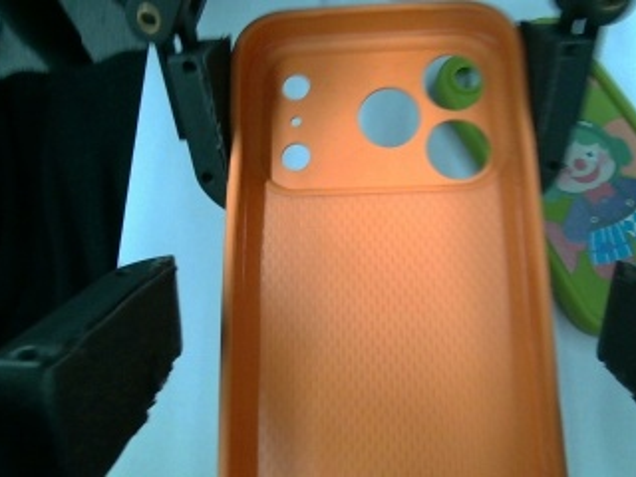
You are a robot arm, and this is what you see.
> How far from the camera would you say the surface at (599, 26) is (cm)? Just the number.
7.7
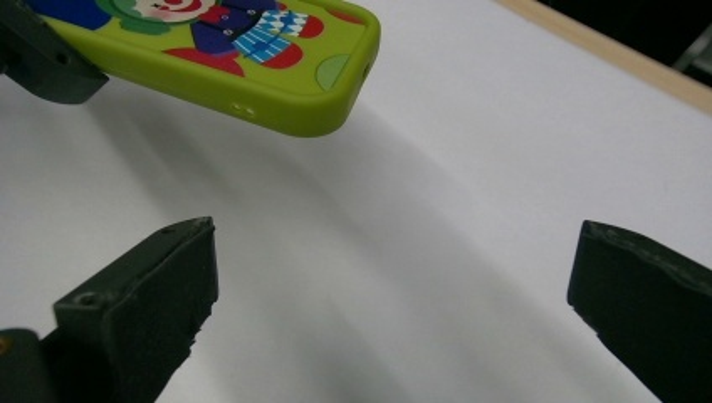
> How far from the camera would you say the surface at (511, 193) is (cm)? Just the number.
21.2
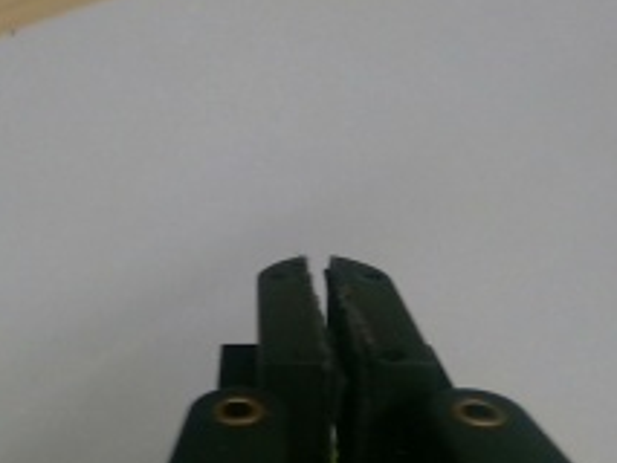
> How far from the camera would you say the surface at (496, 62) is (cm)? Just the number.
29.4
